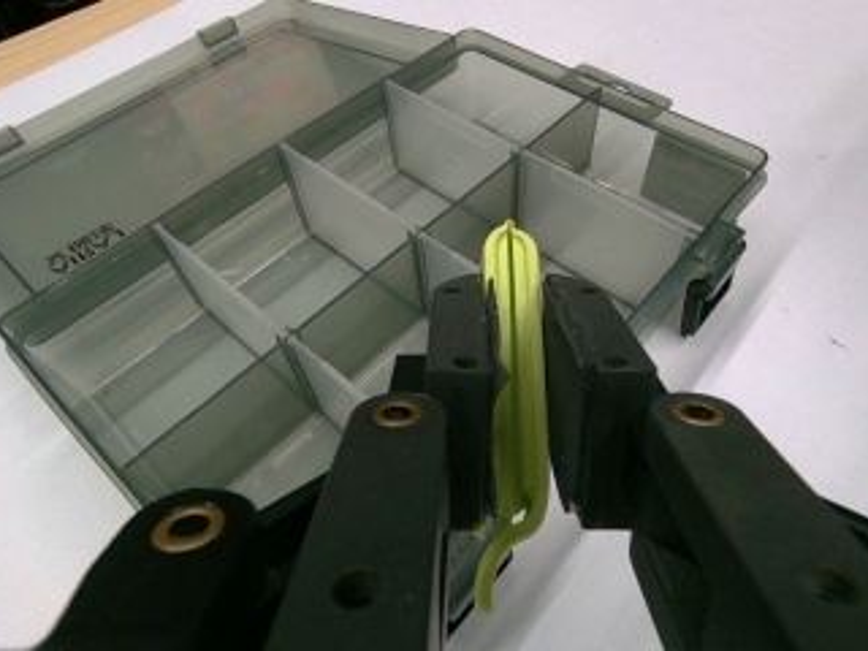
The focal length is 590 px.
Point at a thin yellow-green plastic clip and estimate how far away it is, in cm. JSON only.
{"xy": [511, 278], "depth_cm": 9.8}
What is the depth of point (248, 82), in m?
0.287
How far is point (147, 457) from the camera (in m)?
0.134
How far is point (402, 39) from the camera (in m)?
0.273
